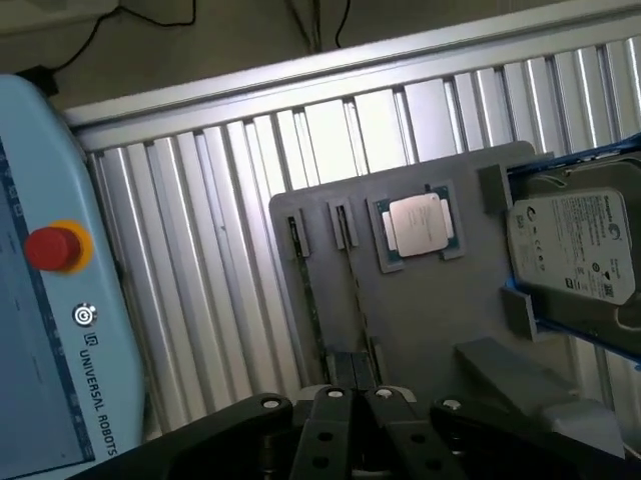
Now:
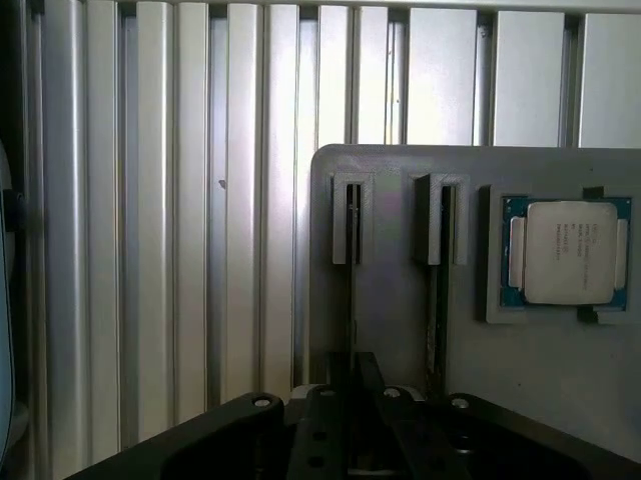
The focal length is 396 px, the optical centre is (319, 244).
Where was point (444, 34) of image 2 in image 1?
[327, 116]
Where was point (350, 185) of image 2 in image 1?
[288, 217]
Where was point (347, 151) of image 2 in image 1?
[286, 196]
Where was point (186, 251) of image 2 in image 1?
[211, 271]
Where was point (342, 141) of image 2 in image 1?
[283, 191]
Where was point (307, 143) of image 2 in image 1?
[265, 195]
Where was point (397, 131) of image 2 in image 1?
[313, 177]
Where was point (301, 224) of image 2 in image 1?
[272, 241]
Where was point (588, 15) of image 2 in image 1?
[406, 86]
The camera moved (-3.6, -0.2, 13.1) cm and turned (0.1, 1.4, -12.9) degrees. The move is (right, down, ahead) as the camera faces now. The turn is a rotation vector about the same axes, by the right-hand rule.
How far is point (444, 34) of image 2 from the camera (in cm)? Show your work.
In image 1: (327, 116)
Lens distortion: small
Without the rotation = (327, 116) rotated by (-0.1, -1.4, 12.9) degrees = (346, 121)
Shift in x = 346 − 444 = -98 px
Pixels from centre = 346 − 319 = 27 px
Depth = (focal length × move right − pixels from centre × move ahead) ÷ shift = (396 × (-3.6) − 27 × 13.1) ÷ (-98) = (-1425.6 − 353.7) ÷ (-98) = -1779.3 ÷ (-98) = 18.2 cm
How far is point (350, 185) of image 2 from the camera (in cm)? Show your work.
In image 1: (288, 217)
Lens distortion: small
Without the rotation = (288, 217) rotated by (-0.1, -1.4, 12.9) degrees = (285, 210)
Shift in x = 285 − 350 = -65 px
Pixels from centre = 285 − 319 = -34 px
Depth = (focal length × move right − pixels from centre × move ahead) ÷ shift = (396 × (-3.6) − (-34) × 13.1) ÷ (-65) = (-1425.6 − (-445.4)) ÷ (-65) = -980.2 ÷ (-65) = 15.1 cm
